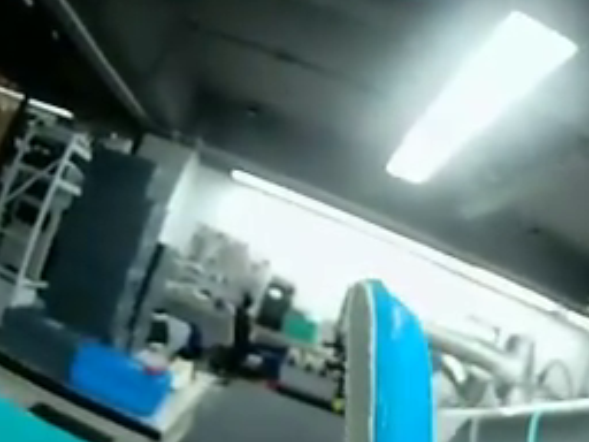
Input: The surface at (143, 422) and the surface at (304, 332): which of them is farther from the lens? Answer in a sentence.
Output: I'd go with the surface at (304, 332).
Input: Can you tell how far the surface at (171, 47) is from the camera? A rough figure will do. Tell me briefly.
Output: Somewhere near 4.1m.
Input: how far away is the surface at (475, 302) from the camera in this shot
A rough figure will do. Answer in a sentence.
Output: The depth is 4.7m.
